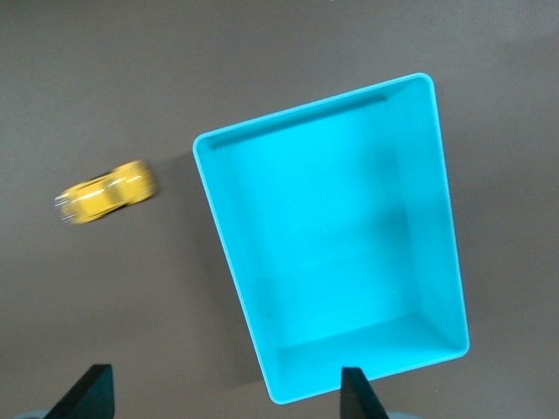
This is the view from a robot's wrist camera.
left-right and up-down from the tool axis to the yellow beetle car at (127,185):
left 13.9 centimetres; up 8.3 centimetres
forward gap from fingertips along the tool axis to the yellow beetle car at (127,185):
30.9 centimetres
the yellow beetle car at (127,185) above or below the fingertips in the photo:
above
